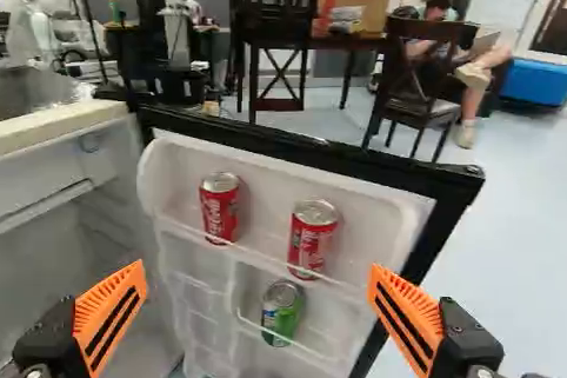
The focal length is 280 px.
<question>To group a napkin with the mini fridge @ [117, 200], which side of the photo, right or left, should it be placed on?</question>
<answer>left</answer>
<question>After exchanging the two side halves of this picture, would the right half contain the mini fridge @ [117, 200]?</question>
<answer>yes</answer>
